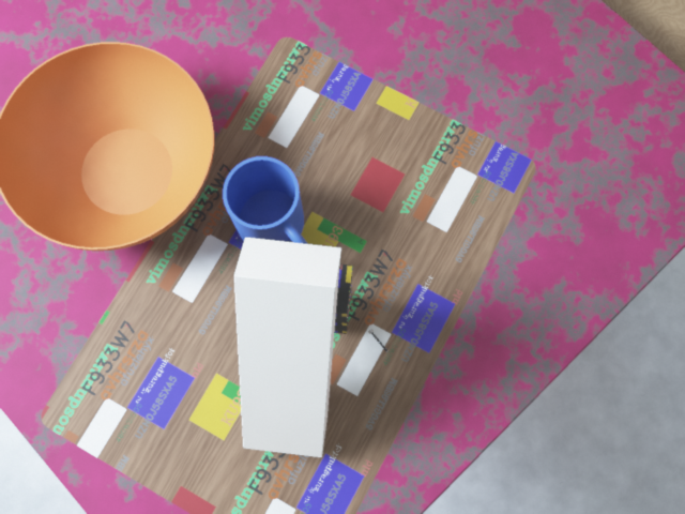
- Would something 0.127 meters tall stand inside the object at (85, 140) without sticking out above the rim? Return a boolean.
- false
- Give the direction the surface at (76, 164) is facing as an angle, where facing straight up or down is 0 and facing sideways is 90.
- 38°
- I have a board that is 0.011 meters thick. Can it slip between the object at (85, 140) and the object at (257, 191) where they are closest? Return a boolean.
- true
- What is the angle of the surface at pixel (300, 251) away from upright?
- 56°
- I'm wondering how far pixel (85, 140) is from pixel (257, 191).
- 0.191 meters
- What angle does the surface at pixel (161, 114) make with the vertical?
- 47°
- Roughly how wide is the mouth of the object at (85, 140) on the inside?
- 0.205 meters
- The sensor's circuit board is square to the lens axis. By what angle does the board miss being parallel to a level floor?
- 14°
